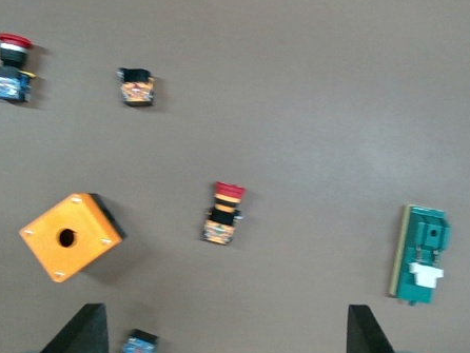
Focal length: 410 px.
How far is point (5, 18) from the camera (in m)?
0.515
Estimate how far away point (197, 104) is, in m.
0.526
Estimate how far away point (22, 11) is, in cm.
51.6
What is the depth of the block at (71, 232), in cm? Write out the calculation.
Real size ~ 7.3 cm
Endpoints: (54, 207), (91, 261)
Size in pixels = sqrt((91 - 54)**2 + (261 - 207)**2) = 65 px
Depth = focal length * real size / size in pixels = 410 * 7.3 / 65 = 46.0 cm
